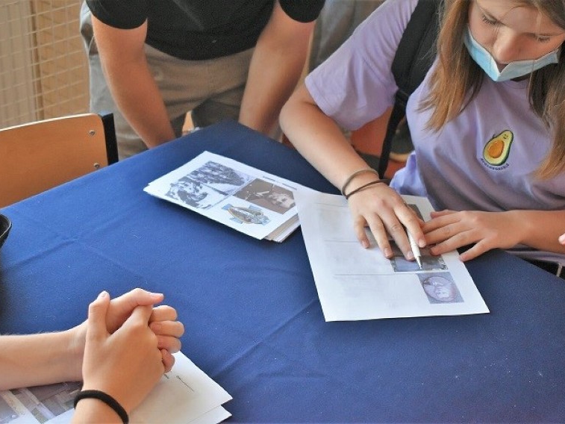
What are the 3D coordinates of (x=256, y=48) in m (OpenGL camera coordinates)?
(-0.07, 0.41, -1.69)

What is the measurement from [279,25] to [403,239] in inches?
27.6

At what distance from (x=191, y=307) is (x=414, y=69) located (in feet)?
2.24

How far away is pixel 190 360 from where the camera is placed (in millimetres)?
885

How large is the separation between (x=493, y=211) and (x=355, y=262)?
377 mm

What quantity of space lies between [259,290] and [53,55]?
5.83ft

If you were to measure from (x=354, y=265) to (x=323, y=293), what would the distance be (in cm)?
9

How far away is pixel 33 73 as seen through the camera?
238 centimetres

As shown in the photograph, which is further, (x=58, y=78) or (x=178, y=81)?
(x=58, y=78)

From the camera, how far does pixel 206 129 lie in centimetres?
141

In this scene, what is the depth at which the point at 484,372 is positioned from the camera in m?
0.90

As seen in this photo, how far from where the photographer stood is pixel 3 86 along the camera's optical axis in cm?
231

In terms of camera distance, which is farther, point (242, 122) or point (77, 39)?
point (77, 39)

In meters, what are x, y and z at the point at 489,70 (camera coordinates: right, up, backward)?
(0.37, 0.25, -1.20)

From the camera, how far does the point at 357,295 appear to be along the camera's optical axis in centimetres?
101

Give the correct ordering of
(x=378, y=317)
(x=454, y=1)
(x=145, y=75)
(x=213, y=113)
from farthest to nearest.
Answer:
(x=213, y=113) > (x=145, y=75) > (x=454, y=1) > (x=378, y=317)

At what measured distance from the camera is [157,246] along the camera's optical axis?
1.08m

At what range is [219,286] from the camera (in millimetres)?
1008

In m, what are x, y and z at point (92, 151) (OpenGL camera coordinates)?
(-0.40, 0.13, -1.42)

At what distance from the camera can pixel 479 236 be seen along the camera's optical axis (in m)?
1.13

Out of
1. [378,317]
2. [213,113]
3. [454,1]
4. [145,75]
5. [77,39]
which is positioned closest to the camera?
[378,317]

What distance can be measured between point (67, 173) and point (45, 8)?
1.15 metres
